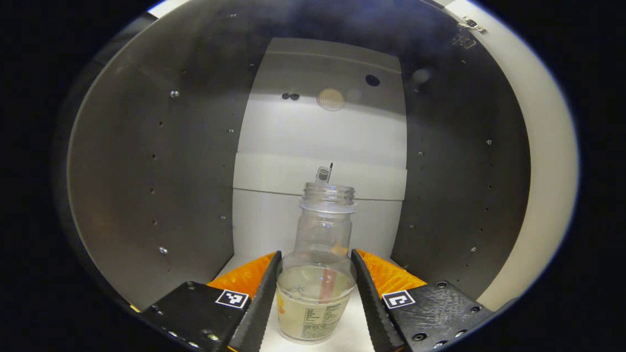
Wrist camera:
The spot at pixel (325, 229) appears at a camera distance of 115 mm.
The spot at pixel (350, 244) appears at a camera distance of 336 mm.
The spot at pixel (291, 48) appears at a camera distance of 321 mm.
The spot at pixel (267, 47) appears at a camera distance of 316 mm.
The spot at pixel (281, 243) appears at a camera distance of 324 mm.
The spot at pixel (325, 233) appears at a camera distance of 115 mm.
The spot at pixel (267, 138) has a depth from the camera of 317 mm.
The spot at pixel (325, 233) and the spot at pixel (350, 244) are 259 mm apart.
